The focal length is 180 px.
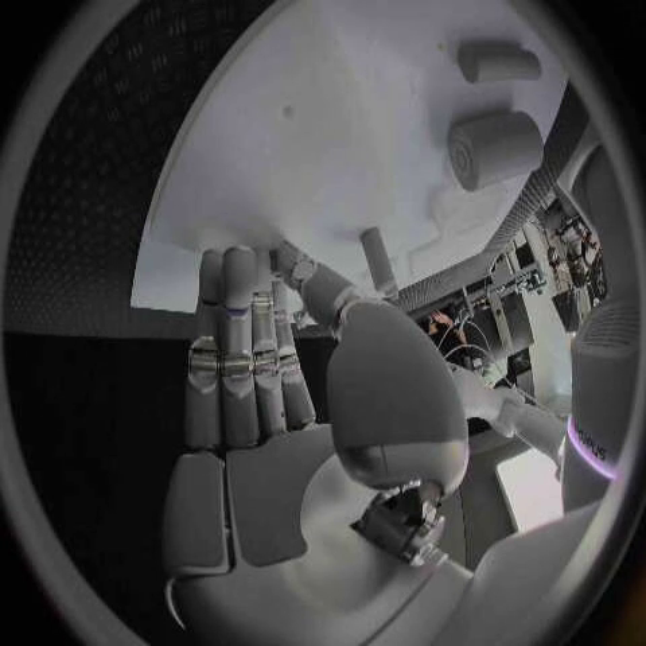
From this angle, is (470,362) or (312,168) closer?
(312,168)

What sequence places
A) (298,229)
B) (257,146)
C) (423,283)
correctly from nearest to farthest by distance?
(257,146)
(298,229)
(423,283)

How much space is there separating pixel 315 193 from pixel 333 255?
6.6cm

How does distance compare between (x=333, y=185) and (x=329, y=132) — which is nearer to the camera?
(x=329, y=132)

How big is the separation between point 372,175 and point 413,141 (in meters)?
0.030

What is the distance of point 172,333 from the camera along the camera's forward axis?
0.723 feet

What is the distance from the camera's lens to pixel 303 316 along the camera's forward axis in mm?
282

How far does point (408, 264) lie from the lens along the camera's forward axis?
235 mm

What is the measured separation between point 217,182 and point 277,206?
35mm

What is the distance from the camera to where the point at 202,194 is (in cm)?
6.5

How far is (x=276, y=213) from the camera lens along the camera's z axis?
93 millimetres

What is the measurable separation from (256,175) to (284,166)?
13 mm

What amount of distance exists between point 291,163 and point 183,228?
62 mm

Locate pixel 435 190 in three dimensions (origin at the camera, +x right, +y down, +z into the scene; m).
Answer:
(0.093, -0.083, 0.110)

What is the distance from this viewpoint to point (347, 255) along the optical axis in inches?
6.31

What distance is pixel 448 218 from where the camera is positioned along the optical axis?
0.147 m

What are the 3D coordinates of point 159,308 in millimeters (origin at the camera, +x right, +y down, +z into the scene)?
(-168, -11, 146)

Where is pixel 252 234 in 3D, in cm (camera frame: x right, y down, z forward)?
(-4.0, -4.3, 10.1)

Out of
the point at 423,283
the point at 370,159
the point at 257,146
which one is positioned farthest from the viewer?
the point at 423,283

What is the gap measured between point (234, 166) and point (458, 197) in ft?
0.574

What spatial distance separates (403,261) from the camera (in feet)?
0.727

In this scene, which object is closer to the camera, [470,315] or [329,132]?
[329,132]

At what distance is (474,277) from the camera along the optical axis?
18.71 inches
